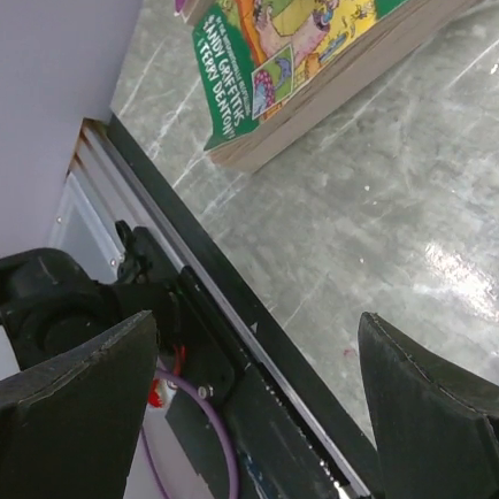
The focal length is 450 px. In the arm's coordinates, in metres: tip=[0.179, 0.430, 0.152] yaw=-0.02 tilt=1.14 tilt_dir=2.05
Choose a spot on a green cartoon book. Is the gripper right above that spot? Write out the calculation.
Green cartoon book: pixel (279, 56)
Where the gripper would land: (444, 311)
Gap right in the image ≈ -0.091 m
Gap up in the image ≈ 0.162 m
Image right, in the arm's axes = (cos(yaw), sin(yaw)) = (cos(-0.02), sin(-0.02)) = (1.000, -0.020)
Image up, in the arm's axes = (-sin(yaw), cos(yaw)) = (0.020, 1.000)
Move = gap right × image right + gap up × image up = -0.091 × (1.000, -0.020) + 0.162 × (0.020, 1.000) = (-0.088, 0.164) m
Target = tip + move = (0.179, 0.430) + (-0.088, 0.164) = (0.091, 0.594) m
Length of the move = √((-0.088)² + 0.164²) = 0.186 m
Lined up (within 0.02 m)? 0.186 ≥ 0.02, so no
